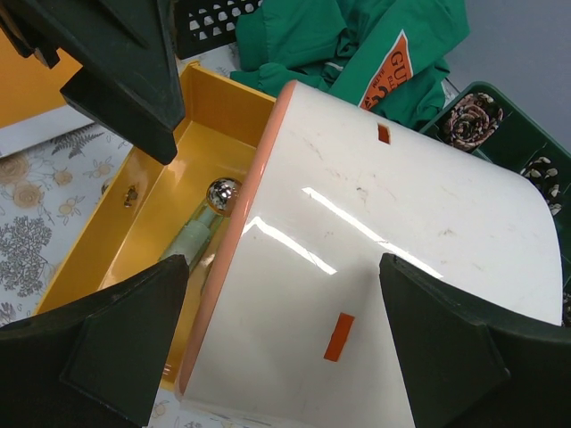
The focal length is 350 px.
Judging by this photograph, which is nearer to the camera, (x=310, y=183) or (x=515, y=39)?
(x=310, y=183)

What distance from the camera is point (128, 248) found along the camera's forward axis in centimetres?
28.4

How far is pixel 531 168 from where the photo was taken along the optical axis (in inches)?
18.12

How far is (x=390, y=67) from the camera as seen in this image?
41.3cm

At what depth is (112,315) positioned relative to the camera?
0.087 m

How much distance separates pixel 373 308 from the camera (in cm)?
15.9

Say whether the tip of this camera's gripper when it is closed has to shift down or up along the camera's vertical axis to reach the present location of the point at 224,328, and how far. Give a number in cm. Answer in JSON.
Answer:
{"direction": "down", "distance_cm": 2.9}

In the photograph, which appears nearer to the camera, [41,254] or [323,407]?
[323,407]

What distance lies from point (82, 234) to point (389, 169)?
184 mm

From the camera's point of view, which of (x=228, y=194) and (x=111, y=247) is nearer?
(x=228, y=194)

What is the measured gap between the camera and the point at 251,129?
31.4cm

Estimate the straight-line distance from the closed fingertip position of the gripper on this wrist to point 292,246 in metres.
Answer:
0.010

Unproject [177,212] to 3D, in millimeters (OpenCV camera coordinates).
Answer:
(-93, -5, 301)

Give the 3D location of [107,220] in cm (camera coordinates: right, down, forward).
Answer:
(-12.3, 0.2, 24.1)

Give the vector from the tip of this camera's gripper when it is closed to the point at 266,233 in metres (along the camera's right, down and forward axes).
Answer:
(-0.007, -0.012, 0.005)

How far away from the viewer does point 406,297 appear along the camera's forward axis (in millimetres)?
117

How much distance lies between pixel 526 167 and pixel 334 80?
28.1cm

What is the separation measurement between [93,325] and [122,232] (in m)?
0.216

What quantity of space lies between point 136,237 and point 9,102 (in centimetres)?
26.7

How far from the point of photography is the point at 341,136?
0.596 feet

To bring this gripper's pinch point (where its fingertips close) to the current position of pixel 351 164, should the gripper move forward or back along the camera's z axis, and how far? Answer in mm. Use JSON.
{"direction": "forward", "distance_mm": 25}

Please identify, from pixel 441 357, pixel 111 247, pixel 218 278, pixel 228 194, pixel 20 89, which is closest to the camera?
pixel 441 357

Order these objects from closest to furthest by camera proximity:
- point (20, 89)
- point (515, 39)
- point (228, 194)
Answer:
point (228, 194)
point (20, 89)
point (515, 39)

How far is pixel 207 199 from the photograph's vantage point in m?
0.198

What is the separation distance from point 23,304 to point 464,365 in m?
0.403

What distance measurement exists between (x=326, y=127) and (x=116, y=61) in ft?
0.331

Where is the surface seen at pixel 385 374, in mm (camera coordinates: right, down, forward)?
(47, 74, 164)
